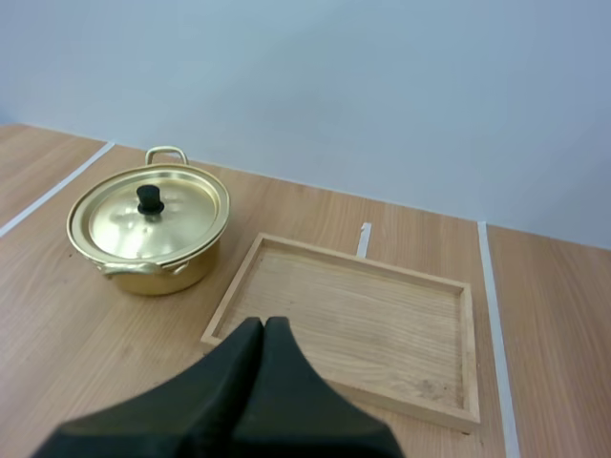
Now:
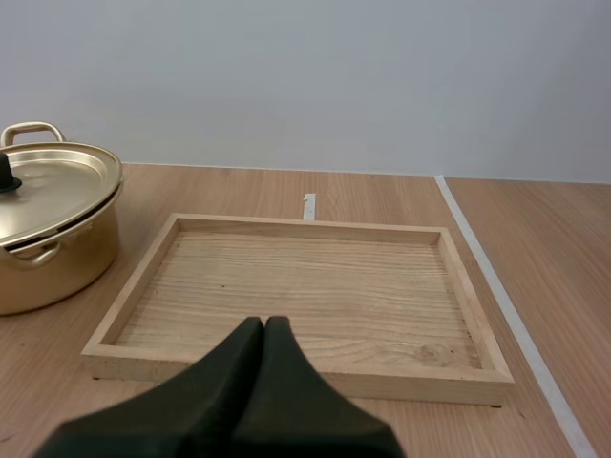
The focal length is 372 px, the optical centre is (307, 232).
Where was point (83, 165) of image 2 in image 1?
[203, 190]
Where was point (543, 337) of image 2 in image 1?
[520, 390]
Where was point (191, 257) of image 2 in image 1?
[270, 272]
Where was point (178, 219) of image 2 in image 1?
[263, 239]
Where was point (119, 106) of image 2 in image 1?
[225, 125]
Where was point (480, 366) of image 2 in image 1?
[462, 404]
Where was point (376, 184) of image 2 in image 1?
[424, 222]
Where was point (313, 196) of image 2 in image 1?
[369, 226]
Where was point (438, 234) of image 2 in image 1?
[462, 289]
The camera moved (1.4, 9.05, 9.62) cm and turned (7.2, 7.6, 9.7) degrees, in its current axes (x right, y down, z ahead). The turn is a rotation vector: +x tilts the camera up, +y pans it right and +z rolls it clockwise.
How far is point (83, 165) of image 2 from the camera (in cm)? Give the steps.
Same point in image 1: (203, 190)
Lens distortion: small
Corrected for the turn = (203, 190) rotated by (-7.2, -7.6, -9.7) degrees = (146, 259)
Shift in y = 259 - 165 = 94 px
Pixels from centre = 259 - 232 = 27 px
Depth = (focal length * move down - pixels from centre * move ahead) / shift = (372 * 9.05 - 27 * 9.62) / 94 = (3366.6 - 259.74) / 94 = 3106.86 / 94 = 33.1 cm
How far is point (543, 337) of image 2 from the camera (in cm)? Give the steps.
Same point in image 1: (520, 390)
Lens distortion: small
Corrected for the turn = (520, 390) rotated by (-7.2, -7.6, -9.7) degrees = (495, 400)
Shift in y = 400 - 337 = 63 px
Pixels from centre = 400 - 232 = 168 px
Depth = (focal length * move down - pixels from centre * move ahead) / shift = (372 * 9.05 - 168 * 9.62) / 63 = (3366.6 - 1616.16) / 63 = 1750.44 / 63 = 27.8 cm
